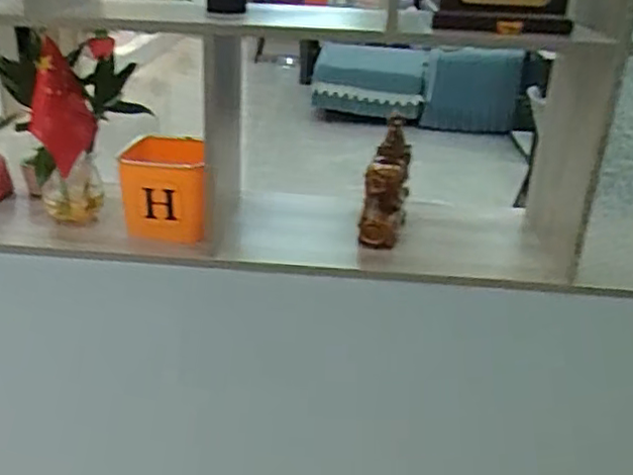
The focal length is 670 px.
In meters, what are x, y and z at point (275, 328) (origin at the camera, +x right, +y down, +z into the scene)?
(-0.088, 0.194, 1.421)

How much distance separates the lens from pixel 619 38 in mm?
940

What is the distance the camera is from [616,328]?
3.802 feet

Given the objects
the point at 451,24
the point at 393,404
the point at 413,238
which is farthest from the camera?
the point at 393,404

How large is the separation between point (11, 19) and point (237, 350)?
0.83 m

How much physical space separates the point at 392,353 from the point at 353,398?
0.598 ft

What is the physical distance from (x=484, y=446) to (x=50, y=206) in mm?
940

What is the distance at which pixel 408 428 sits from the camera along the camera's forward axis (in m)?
1.37

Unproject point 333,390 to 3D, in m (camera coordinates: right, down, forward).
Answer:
(0.036, 0.328, 1.443)

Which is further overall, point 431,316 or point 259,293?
point 259,293

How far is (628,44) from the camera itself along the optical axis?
3.072 ft

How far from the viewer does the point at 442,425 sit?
1.35 metres

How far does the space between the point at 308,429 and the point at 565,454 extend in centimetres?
52.5

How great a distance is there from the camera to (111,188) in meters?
1.16

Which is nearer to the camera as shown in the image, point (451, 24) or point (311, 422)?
point (451, 24)

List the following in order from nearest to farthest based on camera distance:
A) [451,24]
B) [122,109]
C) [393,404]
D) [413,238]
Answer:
[451,24]
[122,109]
[413,238]
[393,404]

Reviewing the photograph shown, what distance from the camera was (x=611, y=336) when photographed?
1169 mm

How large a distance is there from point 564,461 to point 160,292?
92.8 cm

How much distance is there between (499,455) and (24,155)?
3.544ft

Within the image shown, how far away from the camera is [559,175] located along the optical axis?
1212 mm

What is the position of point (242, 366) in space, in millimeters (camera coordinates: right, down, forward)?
(-167, 291, 1513)

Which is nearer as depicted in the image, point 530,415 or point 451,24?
point 451,24

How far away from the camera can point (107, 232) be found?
1.13m
